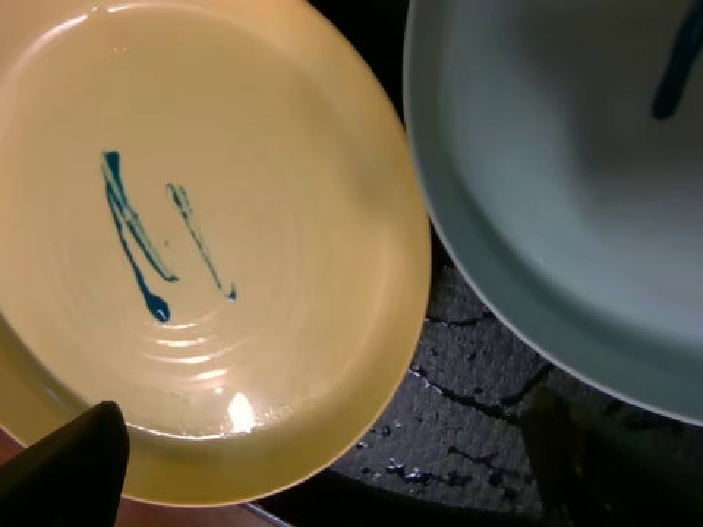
In terms of horizontal position, does the pale yellow plate @ (158, 249) sit left of the gripper? Answer yes or no.
Answer:
yes
Is the round black tray @ (479, 417) found to the left or right of the pale yellow plate @ (158, 249) in this wrist-cam image?
Answer:
right
Toward which side edge of the image should the mint-white plate @ (611, 192) be moved to line up with the gripper?
Answer:
left
